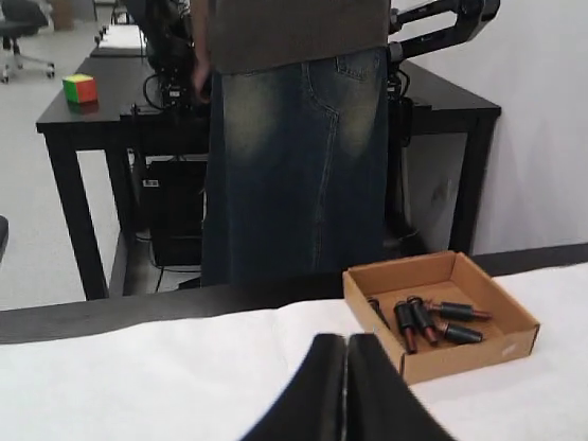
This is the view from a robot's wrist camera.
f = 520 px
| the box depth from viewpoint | 51.7 cm |
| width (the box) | 16.1 cm |
